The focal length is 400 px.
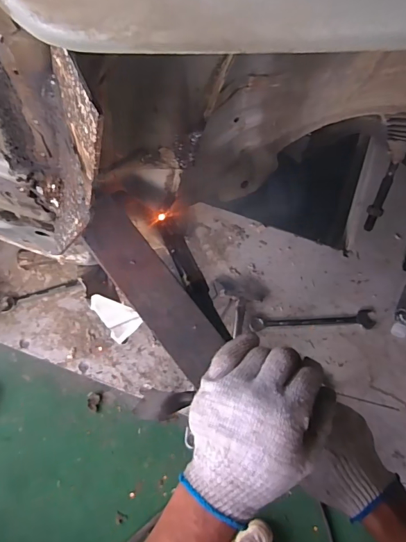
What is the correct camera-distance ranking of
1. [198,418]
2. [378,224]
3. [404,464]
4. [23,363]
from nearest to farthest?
[198,418]
[404,464]
[378,224]
[23,363]

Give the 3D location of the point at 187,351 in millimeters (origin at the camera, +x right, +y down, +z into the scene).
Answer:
(-14, 73, 357)

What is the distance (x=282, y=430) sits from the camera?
11.45 inches

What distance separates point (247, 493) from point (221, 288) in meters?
0.648

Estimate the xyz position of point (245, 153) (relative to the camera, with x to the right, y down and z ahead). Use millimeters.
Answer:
(64, -174, 597)

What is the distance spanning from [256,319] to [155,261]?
0.591 metres

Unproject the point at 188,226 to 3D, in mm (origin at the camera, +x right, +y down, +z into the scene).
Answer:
(-37, -112, 1025)

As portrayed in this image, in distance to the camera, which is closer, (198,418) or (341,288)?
(198,418)

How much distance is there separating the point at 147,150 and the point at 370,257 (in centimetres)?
79.6

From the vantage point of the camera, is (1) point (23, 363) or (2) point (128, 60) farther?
(1) point (23, 363)

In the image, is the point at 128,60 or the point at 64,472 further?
the point at 64,472

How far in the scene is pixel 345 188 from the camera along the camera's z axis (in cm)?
154.0

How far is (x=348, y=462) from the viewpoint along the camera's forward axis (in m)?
0.363

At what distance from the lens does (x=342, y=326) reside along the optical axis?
3.075 feet

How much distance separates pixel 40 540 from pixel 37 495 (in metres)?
0.133

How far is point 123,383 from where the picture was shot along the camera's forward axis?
2.923 feet

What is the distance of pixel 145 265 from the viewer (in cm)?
37.6

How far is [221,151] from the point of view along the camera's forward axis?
57.6cm

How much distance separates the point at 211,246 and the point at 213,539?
0.757 m

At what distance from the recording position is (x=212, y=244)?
3.296 ft

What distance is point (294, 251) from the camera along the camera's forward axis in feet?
3.307

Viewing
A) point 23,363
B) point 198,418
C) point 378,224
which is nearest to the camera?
point 198,418

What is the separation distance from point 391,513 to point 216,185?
0.467 meters
